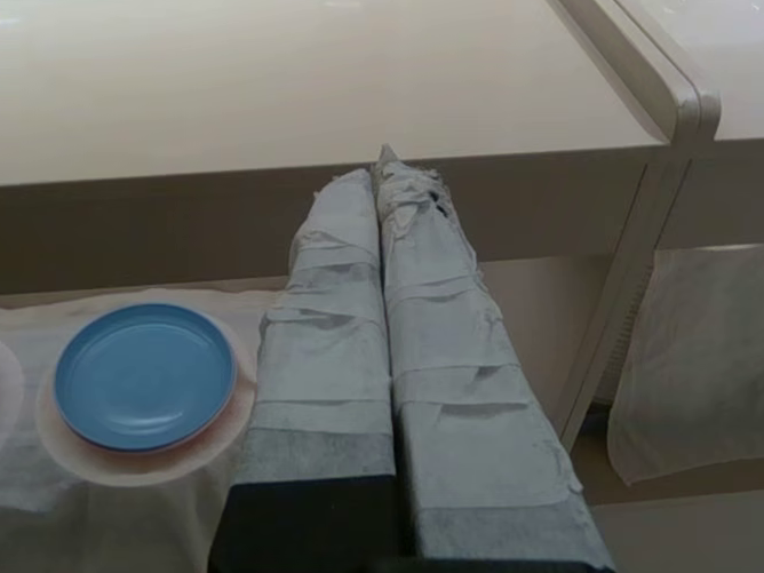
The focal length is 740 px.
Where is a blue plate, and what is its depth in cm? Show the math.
Position in the image: (146, 364)
Edge pixels: (59, 406), (230, 349)
Apparent size = √((230 − 59)² + (406 − 349)²) = 180 px
Actual size ≈ 18.6 cm
Depth = focal length × actual size / apparent size = 740 × 18.6 / 180 = 76.5 cm
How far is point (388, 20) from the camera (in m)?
0.563
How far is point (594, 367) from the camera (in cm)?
60.5
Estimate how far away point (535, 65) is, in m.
0.510
